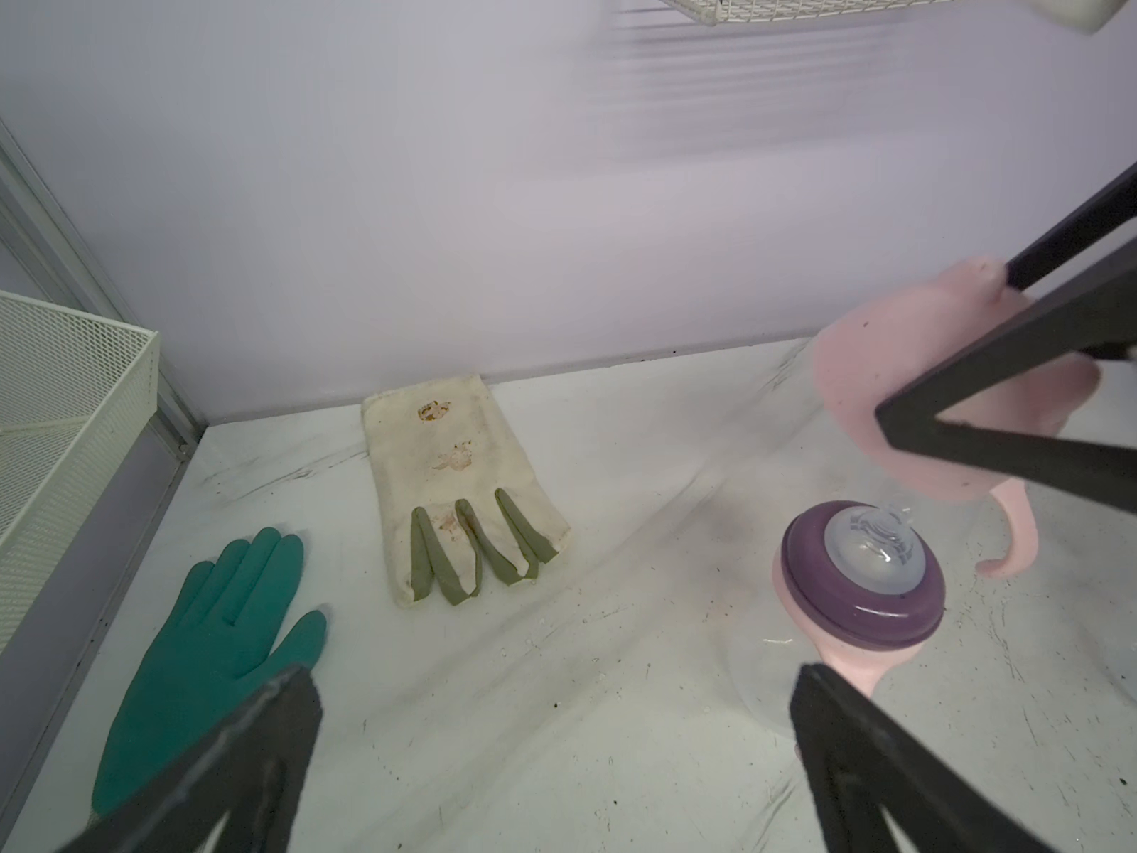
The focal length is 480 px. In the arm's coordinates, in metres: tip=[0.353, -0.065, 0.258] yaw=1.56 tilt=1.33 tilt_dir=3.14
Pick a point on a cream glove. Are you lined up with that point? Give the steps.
Cream glove: at (460, 473)
Going straight down, the gripper lands: below the picture
Offset right in the picture ≈ -0.104 m
Offset up in the picture ≈ 0.266 m
Picture right, in the arm's axes = (cos(yaw), sin(yaw)) = (cos(1.56), sin(1.56)) = (0.011, 1.000)
Picture up, in the arm's axes = (-sin(yaw), cos(yaw)) = (-1.000, 0.011)
Move = offset right * picture right + offset up * picture up = -0.104 * (0.011, 1.000) + 0.266 * (-1.000, 0.011) = (-0.267, -0.101) m
Goal = tip + move = (0.353, -0.065) + (-0.267, -0.101) = (0.086, -0.166) m
Distance to move = sqrt((-0.267)^2 + (-0.101)^2) = 0.285 m
Lined up (within 0.02 m)? 0.285 >= 0.02, so no
